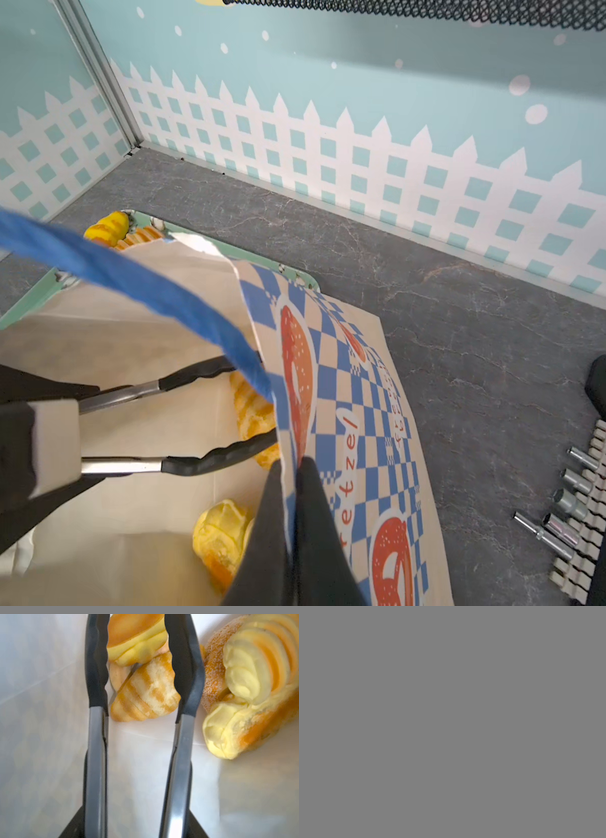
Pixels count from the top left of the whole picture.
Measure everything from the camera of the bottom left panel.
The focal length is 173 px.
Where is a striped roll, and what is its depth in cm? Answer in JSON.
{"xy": [145, 693], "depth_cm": 22.9}
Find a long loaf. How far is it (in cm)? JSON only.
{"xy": [257, 723], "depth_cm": 18.6}
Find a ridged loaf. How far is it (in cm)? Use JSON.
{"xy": [270, 645], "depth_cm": 15.6}
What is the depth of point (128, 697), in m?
0.24
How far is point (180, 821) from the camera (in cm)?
7.2
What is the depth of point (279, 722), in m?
0.19
